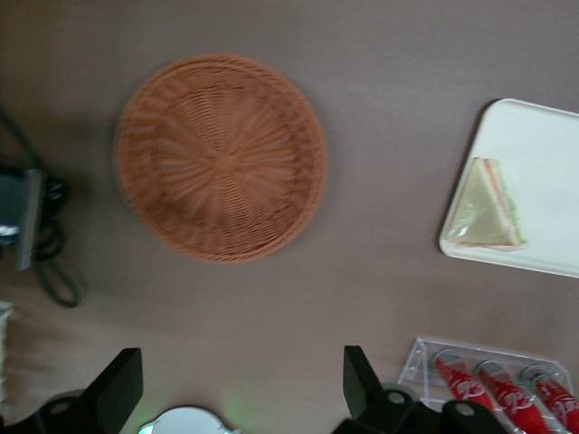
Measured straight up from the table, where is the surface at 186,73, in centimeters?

~3.9 centimeters

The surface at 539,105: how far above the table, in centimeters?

~0.0 centimeters

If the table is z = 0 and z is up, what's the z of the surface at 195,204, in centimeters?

~1.8 centimeters

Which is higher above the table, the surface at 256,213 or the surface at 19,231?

the surface at 19,231

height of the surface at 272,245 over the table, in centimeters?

~5.7 centimeters

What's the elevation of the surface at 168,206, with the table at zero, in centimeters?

~2.6 centimeters

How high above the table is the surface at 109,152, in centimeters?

~0.0 centimeters

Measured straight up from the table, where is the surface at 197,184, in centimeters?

~1.6 centimeters

